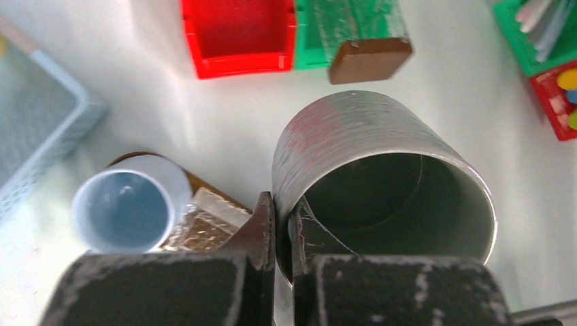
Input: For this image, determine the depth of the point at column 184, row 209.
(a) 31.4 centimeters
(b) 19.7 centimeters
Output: a
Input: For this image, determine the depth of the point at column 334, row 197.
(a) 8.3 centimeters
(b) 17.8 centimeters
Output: b
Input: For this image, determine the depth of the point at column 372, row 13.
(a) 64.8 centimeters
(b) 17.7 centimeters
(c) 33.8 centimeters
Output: c
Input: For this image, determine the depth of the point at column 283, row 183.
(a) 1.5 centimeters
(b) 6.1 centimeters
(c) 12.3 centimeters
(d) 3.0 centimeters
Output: c
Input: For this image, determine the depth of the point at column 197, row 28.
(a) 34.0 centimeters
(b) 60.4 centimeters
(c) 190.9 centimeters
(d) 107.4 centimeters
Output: a
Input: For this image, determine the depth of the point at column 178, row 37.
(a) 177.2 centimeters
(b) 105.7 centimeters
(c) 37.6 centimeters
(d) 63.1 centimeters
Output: c
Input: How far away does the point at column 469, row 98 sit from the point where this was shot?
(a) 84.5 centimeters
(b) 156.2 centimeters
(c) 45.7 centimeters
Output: c
